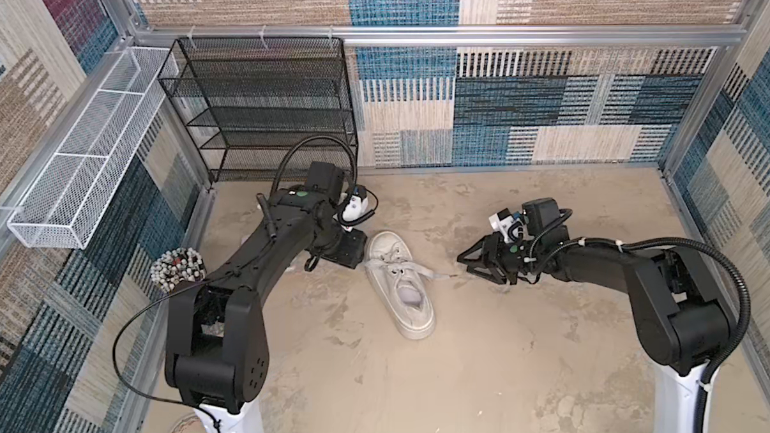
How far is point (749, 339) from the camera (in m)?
0.983
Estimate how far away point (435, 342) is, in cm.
94.5
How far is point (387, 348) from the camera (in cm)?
94.3
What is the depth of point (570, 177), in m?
1.216
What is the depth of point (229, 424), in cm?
54.6
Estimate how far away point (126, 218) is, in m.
0.937
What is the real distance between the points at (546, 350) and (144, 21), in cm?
100.1
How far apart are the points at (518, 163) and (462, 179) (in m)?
0.159
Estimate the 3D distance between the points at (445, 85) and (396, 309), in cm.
50.7
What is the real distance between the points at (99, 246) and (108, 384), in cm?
25.0
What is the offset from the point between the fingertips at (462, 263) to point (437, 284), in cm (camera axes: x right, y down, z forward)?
-5.0, 4.8, 3.9
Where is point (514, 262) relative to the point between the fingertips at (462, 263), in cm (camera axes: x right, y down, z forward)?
8.9, -1.0, -8.8
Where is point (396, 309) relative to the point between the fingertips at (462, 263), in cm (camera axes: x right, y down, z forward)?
-13.1, 8.3, -5.6
